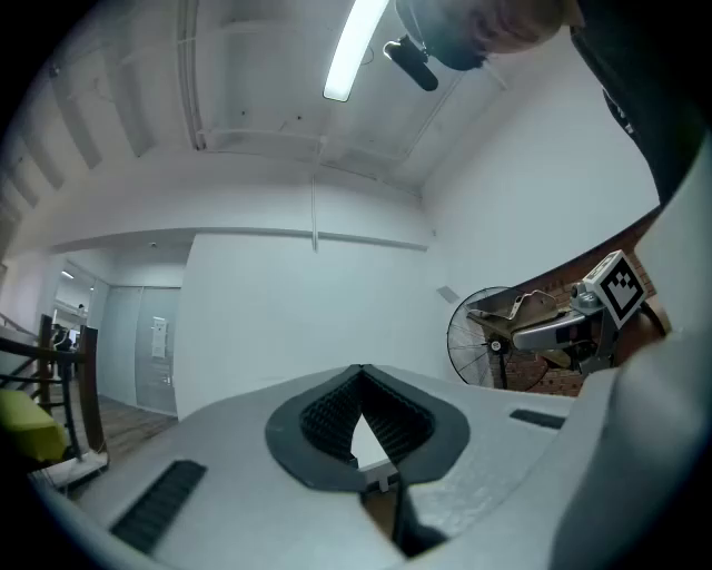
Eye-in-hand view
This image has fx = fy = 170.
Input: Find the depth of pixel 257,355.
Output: 952 mm
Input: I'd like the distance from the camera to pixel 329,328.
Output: 1186 mm
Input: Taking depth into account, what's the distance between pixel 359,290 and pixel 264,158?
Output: 1831 mm
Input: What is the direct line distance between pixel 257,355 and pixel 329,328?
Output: 527 mm
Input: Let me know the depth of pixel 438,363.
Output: 1380 mm
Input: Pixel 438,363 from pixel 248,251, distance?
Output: 1905 mm
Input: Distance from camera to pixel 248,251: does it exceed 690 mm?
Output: yep
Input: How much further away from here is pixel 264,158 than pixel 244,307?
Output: 476 mm
